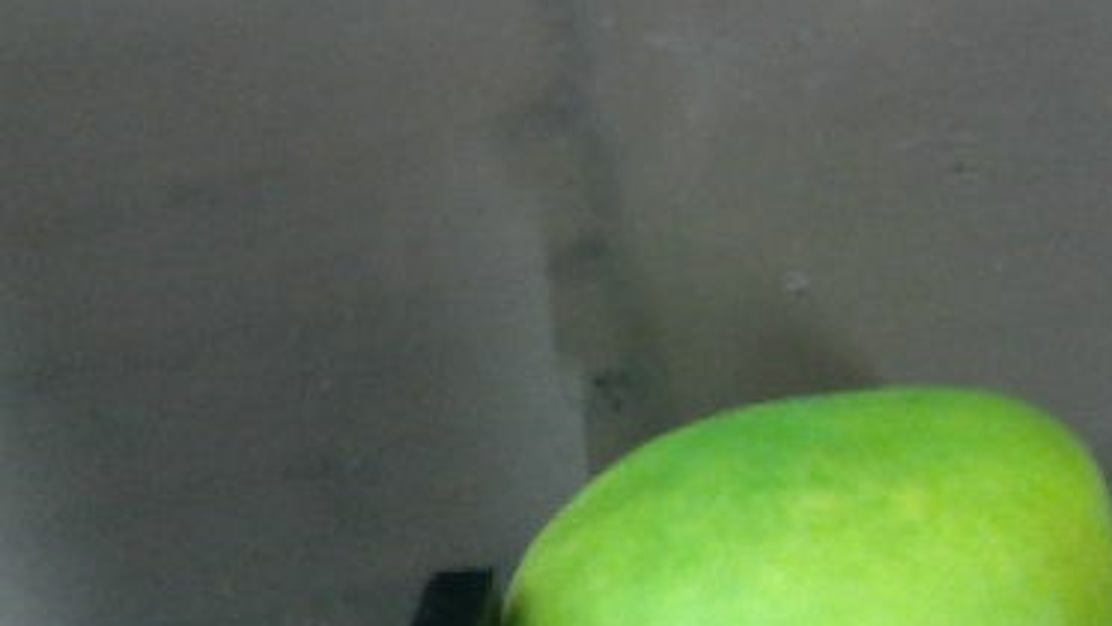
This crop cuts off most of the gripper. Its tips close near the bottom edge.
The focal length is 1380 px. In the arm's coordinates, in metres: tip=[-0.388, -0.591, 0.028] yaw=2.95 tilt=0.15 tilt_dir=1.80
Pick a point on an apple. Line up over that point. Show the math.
Apple: pixel (818, 612)
Where the gripper would land: (800, 487)
Offset right in the image ≈ -0.005 m
Offset up in the image ≈ 0.017 m, after correcting for the viewing angle (in raw pixels, the point is below the landing spot)
Image right, in the arm's axes = (cos(yaw), sin(yaw)) = (cos(2.95), sin(2.95)) = (-0.982, 0.190)
Image up, in the arm's axes = (-sin(yaw), cos(yaw)) = (-0.190, -0.982)
Move = offset right · image right + offset up · image up = -0.005 · (-0.982, 0.190) + 0.017 · (-0.190, -0.982) = (0.002, -0.018) m
New position = tip + move = (-0.388, -0.591) + (0.002, -0.018) = (-0.386, -0.609) m
Length of the move = √(0.002² + (-0.018)²) = 0.018 m
Lined up before the move (within 0.02 m)? 0.018 < 0.02, so yes
